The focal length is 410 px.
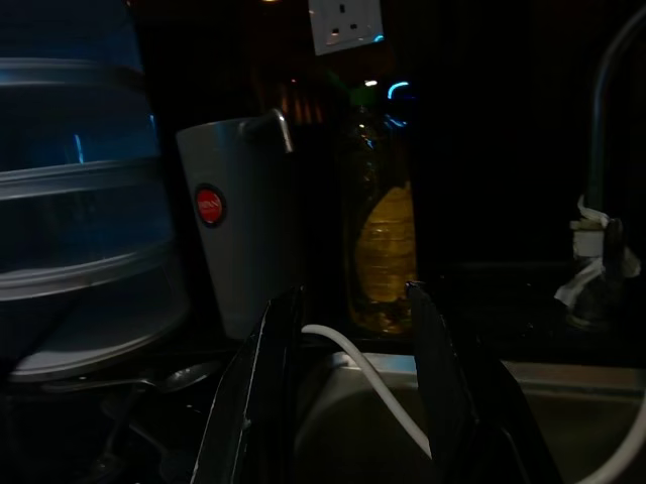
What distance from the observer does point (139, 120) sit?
52.6 centimetres

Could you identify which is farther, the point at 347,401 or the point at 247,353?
the point at 347,401

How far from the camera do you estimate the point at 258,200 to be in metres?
0.410

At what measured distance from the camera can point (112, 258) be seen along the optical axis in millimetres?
424

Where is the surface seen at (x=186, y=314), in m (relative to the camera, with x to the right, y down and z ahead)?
(-0.176, 0.100, 0.512)

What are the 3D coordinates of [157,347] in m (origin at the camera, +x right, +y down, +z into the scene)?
(-0.190, 0.128, 0.459)

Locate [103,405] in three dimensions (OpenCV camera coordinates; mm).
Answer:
(-194, 150, 352)

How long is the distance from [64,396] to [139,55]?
414mm

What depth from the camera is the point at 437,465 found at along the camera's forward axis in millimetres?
77

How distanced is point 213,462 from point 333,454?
0.345 meters

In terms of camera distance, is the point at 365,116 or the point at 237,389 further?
the point at 365,116

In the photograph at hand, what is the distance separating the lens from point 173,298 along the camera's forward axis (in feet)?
1.788

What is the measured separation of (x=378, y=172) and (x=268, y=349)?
0.347m

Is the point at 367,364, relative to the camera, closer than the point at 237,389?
No

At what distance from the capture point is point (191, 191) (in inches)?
16.94

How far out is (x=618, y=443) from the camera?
0.338 metres

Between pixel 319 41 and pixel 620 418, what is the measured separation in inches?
18.25

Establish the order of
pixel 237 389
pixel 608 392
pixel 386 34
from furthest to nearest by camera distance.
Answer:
pixel 386 34 → pixel 608 392 → pixel 237 389

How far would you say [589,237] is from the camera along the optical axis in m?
0.362

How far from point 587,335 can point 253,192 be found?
0.346m

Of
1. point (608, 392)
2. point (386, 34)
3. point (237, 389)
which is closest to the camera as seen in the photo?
point (237, 389)

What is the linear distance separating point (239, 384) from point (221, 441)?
10 millimetres

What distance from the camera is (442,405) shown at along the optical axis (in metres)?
0.078
